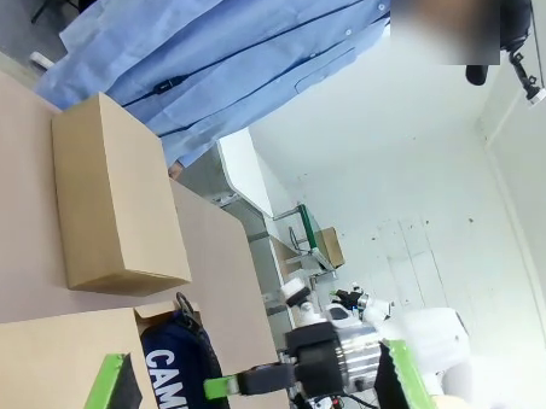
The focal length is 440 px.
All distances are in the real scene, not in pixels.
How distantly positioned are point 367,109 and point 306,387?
9.517 ft

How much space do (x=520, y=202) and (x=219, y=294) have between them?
10.551 ft

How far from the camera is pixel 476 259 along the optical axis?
11.000 feet

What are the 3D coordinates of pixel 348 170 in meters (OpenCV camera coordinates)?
(0.662, -0.300, 3.802)

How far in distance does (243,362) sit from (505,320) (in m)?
3.02

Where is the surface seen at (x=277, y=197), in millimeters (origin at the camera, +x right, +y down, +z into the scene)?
(23, -39, 2354)

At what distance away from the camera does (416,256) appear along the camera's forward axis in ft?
11.41

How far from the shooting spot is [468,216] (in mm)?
3467

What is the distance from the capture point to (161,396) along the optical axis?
490mm

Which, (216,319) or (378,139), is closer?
(216,319)

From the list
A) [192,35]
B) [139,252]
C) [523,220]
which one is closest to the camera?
[139,252]

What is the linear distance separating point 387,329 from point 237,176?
1.07 m

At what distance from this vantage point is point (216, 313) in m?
0.89

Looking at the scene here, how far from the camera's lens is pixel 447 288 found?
334.3 centimetres

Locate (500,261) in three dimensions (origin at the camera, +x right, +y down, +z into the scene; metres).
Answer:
(1.903, 0.442, 3.299)

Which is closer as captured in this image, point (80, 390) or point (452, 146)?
point (80, 390)

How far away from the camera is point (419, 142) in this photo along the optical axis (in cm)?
373.3

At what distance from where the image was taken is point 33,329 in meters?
0.32

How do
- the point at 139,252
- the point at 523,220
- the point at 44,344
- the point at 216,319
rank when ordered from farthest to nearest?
the point at 523,220, the point at 216,319, the point at 139,252, the point at 44,344

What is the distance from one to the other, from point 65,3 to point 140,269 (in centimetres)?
233.9

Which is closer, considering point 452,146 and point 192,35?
point 192,35

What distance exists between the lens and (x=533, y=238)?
10.384 ft

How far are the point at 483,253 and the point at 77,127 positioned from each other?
11.517ft
